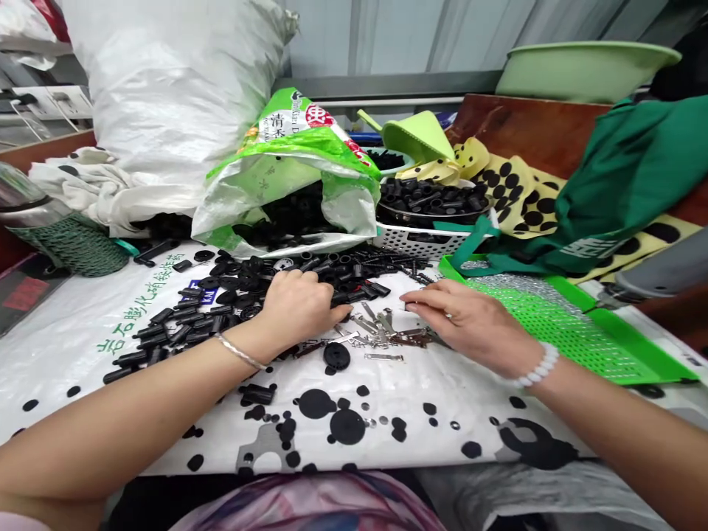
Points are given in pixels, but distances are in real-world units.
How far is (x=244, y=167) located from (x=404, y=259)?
1.018ft

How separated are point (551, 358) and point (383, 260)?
260mm

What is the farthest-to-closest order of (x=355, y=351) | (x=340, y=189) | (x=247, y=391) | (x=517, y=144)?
(x=517, y=144) > (x=340, y=189) > (x=355, y=351) > (x=247, y=391)

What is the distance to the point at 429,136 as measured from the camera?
0.508 meters

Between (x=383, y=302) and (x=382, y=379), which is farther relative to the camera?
(x=383, y=302)

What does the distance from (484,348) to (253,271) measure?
330mm

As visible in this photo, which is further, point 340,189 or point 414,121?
point 414,121

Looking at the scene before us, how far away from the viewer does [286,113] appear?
1.169ft

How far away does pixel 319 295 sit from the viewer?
24.1cm

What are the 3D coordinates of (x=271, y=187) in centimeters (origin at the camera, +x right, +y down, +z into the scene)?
(-11.9, -15.1, 31.5)

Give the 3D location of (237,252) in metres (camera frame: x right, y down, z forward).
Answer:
(-0.205, -0.031, 0.374)

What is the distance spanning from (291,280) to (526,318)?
12.86 inches

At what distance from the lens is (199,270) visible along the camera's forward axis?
38.2cm

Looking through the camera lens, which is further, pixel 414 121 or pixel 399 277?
pixel 414 121

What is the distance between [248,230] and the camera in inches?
15.69

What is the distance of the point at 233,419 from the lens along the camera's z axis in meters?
0.214

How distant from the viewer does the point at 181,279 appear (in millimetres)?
362

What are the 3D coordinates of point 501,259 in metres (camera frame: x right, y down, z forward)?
(0.236, -0.014, 0.425)

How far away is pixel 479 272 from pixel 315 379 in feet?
1.091

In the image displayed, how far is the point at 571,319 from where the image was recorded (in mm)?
367

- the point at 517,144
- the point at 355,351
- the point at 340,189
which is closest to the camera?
the point at 355,351

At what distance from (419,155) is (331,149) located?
0.525m

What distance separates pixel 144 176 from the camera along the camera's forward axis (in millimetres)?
359
